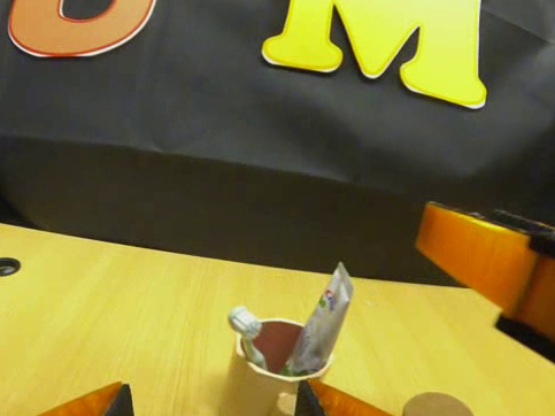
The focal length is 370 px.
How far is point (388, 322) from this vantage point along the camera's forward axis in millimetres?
439

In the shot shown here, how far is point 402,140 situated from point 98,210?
451mm

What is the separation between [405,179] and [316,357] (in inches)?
13.94

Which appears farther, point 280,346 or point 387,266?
point 387,266

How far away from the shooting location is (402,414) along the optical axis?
0.924ft

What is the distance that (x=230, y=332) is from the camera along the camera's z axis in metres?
0.370

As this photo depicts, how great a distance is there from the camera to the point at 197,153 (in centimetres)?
47.0

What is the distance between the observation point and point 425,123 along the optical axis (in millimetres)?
486

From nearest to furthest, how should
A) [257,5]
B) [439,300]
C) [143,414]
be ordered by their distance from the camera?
[143,414] < [257,5] < [439,300]

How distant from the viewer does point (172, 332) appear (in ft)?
1.140

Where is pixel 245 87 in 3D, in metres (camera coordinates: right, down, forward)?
(-0.038, -0.179, 0.458)

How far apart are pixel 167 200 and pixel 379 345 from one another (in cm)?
35.0

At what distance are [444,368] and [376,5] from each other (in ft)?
1.773

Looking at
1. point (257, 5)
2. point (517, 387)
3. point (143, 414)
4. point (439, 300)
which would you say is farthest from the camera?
point (439, 300)

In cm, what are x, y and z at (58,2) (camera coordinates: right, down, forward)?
(-30.7, -36.6, 39.8)

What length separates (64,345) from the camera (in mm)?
284

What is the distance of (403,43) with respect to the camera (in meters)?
0.456

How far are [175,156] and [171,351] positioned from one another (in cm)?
28.0

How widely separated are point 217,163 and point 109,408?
1.317ft

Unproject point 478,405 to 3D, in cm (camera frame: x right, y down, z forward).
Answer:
(22.7, 22.7, 29.7)

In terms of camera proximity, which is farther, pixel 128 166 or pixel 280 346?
pixel 128 166

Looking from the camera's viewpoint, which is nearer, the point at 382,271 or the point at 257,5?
the point at 257,5

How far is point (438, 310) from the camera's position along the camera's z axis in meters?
0.485
